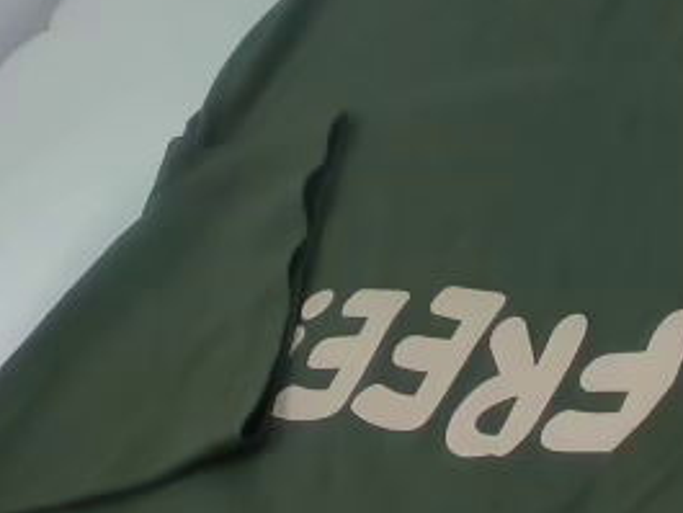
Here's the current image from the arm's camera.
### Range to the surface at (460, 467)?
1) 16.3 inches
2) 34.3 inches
1) 16.3 inches

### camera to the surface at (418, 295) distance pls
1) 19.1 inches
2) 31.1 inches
1) 19.1 inches

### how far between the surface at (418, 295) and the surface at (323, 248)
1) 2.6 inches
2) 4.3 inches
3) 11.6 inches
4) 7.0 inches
1) 2.6 inches

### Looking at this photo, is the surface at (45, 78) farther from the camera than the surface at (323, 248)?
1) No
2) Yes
2) Yes

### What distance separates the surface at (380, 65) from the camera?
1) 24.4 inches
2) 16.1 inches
1) 24.4 inches

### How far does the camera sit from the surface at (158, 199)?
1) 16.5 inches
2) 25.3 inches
2) 25.3 inches

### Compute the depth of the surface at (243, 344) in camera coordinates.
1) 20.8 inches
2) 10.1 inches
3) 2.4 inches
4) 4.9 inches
1) 20.8 inches

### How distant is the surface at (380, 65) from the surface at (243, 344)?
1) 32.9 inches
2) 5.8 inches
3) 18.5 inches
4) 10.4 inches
2) 5.8 inches

